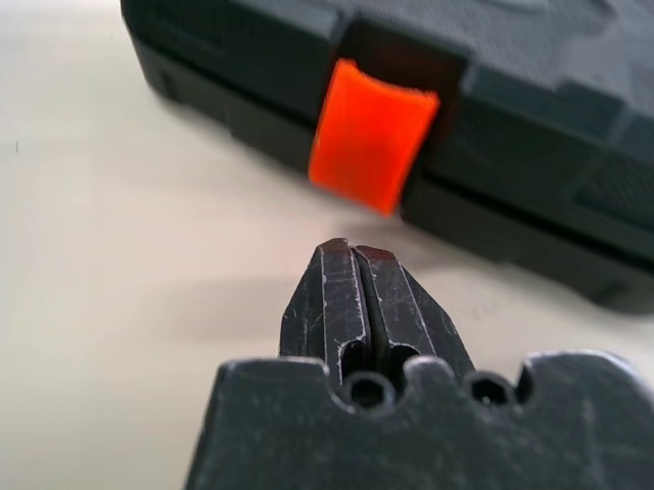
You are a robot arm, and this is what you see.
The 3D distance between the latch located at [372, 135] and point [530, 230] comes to six centimetres.
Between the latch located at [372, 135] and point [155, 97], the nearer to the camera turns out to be the latch located at [372, 135].
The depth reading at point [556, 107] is ten centimetres.
